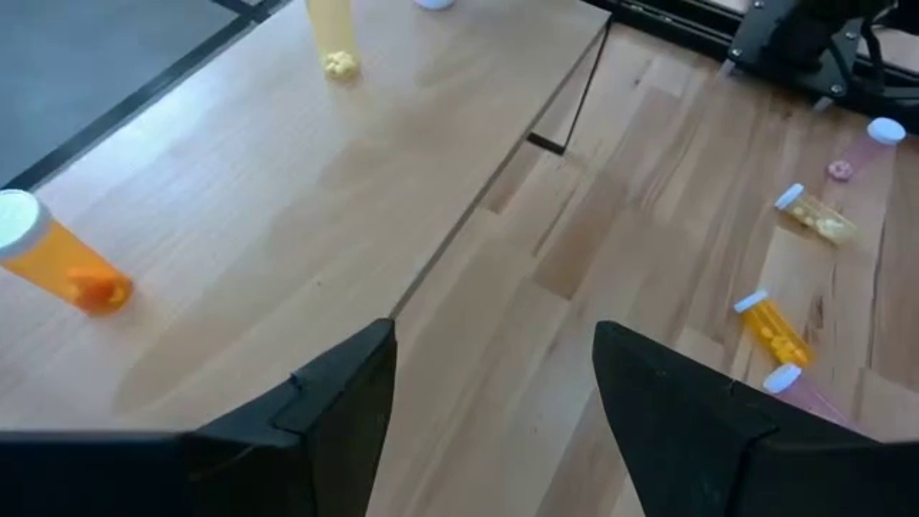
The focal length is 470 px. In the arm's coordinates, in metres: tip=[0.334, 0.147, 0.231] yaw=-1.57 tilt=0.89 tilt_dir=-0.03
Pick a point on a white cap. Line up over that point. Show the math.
White cap: at (23, 213)
Spot straight below the gripper: (467, 472)
Error right in the image ≈ -0.167 m
Error up in the image ≈ 0.060 m
Image right, in the arm's axes = (cos(yaw), sin(yaw)) = (cos(-1.57), sin(-1.57)) = (0.001, -1.000)
Image up, in the arm's axes = (-sin(yaw), cos(yaw)) = (1.000, 0.001)
Move = error right · image right + error up · image up = -0.167 · (0.001, -1.000) + 0.060 · (1.000, 0.001) = (0.060, 0.167) m
Target = tip + move = (0.334, 0.147) + (0.060, 0.167) = (0.394, 0.314) m
Length of the move = √(0.060² + 0.167²) = 0.177 m
Already lined up (within 0.02 m)? 0.177 ≥ 0.02, so no
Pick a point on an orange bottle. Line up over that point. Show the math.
Orange bottle: at (46, 256)
Spot straight below the gripper: (467, 472)
Error right in the image ≈ -0.166 m
Error up in the image ≈ 0.052 m
Image right, in the arm's axes = (cos(yaw), sin(yaw)) = (cos(-1.57), sin(-1.57)) = (0.001, -1.000)
Image up, in the arm's axes = (-sin(yaw), cos(yaw)) = (1.000, 0.001)
Move = error right · image right + error up · image up = -0.166 · (0.001, -1.000) + 0.052 · (1.000, 0.001) = (0.052, 0.166) m
Target = tip + move = (0.334, 0.147) + (0.052, 0.166) = (0.386, 0.313) m
Length of the move = √(0.052² + 0.166²) = 0.174 m
Already lined up (within 0.02 m)? 0.174 ≥ 0.02, so no
